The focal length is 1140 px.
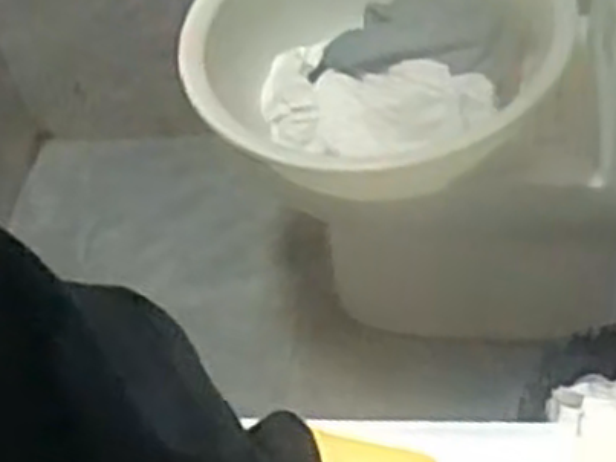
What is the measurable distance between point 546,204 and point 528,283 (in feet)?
0.48

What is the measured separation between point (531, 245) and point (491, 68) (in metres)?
0.29

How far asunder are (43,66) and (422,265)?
2.502 ft

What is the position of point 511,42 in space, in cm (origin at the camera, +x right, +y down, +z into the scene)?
(24.7, -22.9, 139.4)

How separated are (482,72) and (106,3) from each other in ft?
2.74

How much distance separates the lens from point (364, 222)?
5.534 ft

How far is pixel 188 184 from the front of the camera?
1.91 metres

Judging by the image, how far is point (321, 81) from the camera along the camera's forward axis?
4.739 ft

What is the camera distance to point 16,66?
2025 millimetres

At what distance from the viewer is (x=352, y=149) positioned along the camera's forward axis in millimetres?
1404

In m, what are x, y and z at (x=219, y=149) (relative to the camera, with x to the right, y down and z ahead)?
(-0.139, -0.130, 1.905)

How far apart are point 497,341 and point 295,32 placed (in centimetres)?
52.4

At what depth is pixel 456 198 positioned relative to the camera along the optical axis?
157.0 cm

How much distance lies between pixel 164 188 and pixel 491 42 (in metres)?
0.70

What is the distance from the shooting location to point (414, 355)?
5.642 ft

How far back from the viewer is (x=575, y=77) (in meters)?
1.48

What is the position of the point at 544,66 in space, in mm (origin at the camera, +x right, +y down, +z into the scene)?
(285, -198, 1372)

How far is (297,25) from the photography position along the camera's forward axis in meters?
1.50
